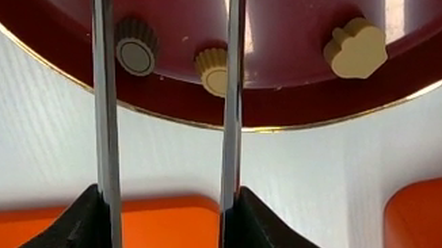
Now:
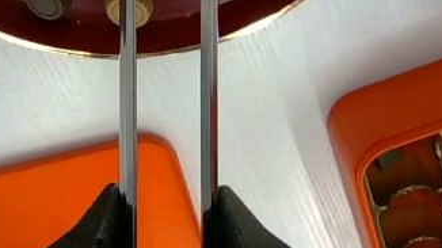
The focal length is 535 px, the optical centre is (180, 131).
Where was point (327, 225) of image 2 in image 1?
out of view
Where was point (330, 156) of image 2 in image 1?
[378, 239]
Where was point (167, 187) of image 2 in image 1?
out of view
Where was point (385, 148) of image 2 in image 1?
out of view
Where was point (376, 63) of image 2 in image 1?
out of view
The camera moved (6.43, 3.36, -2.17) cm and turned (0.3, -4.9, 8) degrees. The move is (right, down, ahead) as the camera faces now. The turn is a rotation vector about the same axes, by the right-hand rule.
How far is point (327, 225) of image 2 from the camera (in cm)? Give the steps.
In image 1: out of view, so can't triangulate
Depth: about 37.5 cm
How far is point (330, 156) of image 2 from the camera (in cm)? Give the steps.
In image 1: (378, 239)
Lens distortion: small
Without the rotation = (378, 239) rotated by (-0.3, 4.9, -8) degrees = (446, 213)
Shift in x = 446 - 330 = 116 px
Pixels from centre = 446 - 180 = 266 px
Depth = (focal length * move right - pixels from centre * move ahead) / shift = (535 * 6.43 - 266 * (-2.17)) / 116 = (3440.05 - (-577.22)) / 116 = 4017.27 / 116 = 34.6 cm
